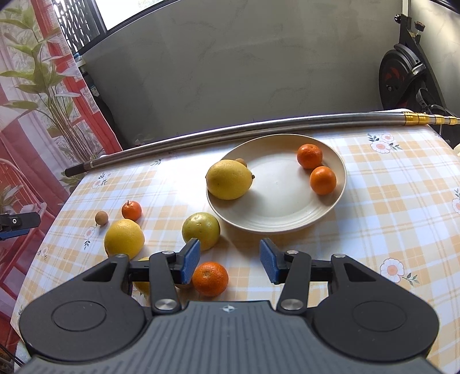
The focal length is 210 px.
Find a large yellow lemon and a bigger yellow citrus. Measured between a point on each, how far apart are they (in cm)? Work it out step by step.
Large yellow lemon: pixel (229, 179), depth ≈ 27.3 cm
Bigger yellow citrus: pixel (124, 238), depth ≈ 25.4 cm
Gap across the image ≈ 15.8 cm
Depth gap = 27.3 - 25.4 = 1.9 cm
Total distance = √(gap across the image² + depth gap²) = √(15.8² + 1.9²) = 15.9 cm
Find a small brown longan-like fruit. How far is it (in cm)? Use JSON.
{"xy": [101, 218], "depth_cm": 34.1}
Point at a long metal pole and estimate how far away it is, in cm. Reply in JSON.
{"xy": [230, 129], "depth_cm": 41.7}
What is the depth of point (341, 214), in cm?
24.0
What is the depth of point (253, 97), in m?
1.31
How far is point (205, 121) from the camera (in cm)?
149.4
